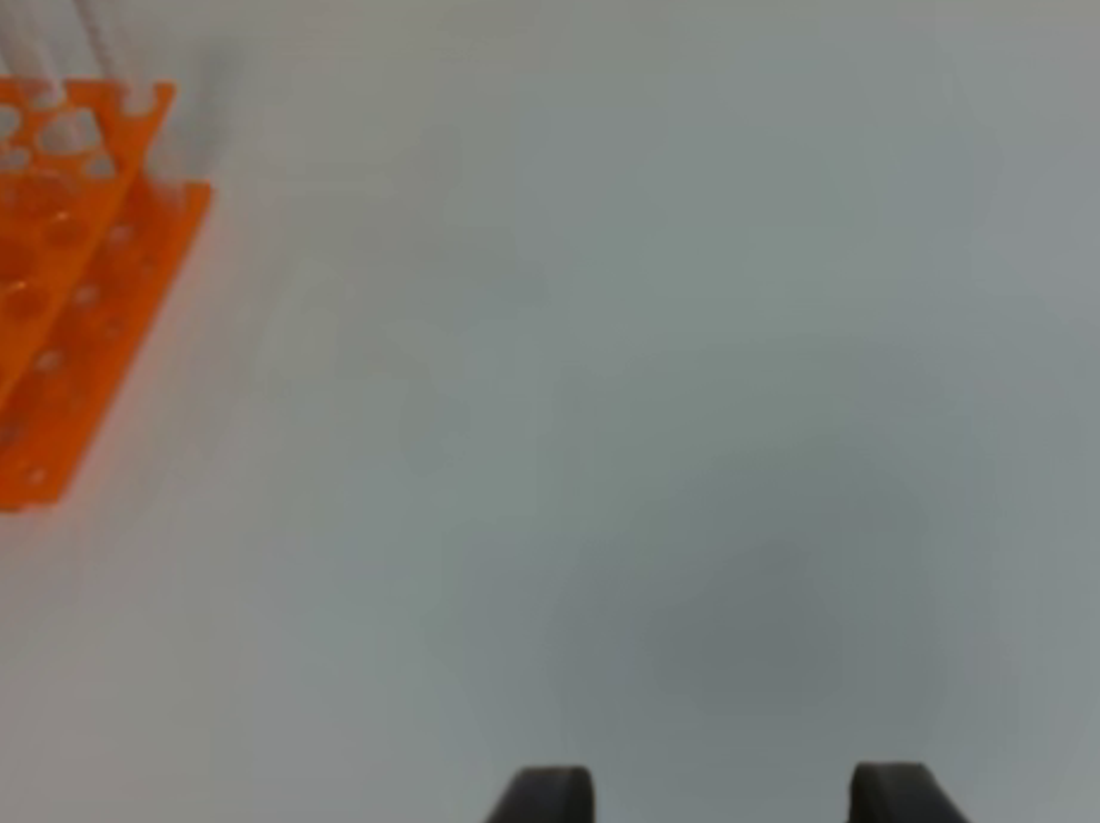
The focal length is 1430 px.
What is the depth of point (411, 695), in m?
0.398
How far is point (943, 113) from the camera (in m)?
0.560
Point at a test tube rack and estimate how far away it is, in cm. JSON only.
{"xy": [44, 249], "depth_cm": 45.0}
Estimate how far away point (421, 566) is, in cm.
42.7
